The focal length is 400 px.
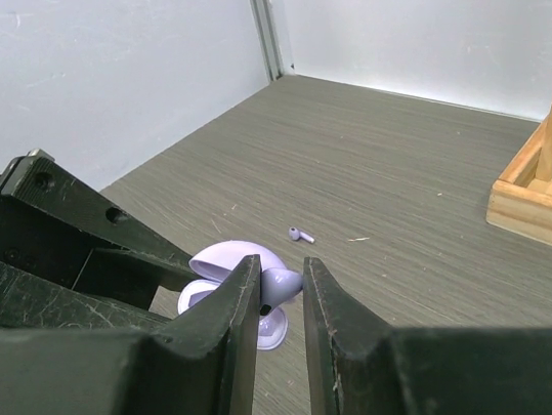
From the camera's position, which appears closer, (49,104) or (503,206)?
(503,206)

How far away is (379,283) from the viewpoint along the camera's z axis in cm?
41.3

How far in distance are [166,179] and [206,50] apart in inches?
11.91

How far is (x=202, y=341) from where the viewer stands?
0.072 m

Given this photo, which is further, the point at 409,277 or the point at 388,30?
the point at 388,30

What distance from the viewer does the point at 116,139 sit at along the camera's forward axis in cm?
72.8

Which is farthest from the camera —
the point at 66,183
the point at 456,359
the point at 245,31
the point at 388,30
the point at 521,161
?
the point at 245,31

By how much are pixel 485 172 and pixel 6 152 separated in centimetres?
68.3

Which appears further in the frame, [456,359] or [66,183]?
[66,183]

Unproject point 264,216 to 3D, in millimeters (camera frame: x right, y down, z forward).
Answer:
(-14, 12, 533)

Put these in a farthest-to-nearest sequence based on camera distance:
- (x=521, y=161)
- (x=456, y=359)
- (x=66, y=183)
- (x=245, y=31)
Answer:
(x=245, y=31)
(x=521, y=161)
(x=66, y=183)
(x=456, y=359)

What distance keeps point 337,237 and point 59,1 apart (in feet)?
1.742

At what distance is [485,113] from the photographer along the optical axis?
607mm

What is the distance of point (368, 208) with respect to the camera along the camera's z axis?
1.649 ft

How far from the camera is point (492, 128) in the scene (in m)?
0.575

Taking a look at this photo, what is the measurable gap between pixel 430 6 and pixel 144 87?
498 mm

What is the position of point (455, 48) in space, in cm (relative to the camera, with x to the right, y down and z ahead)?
(28.1, -24.8, 62.4)

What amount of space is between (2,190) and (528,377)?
0.637 ft

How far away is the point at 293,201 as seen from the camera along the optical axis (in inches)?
21.47

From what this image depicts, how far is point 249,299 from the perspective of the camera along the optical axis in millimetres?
102

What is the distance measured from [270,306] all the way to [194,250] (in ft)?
1.244

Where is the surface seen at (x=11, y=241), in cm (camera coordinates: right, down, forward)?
(-11.2, 1.4, 17.3)

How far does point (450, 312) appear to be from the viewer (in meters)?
0.371
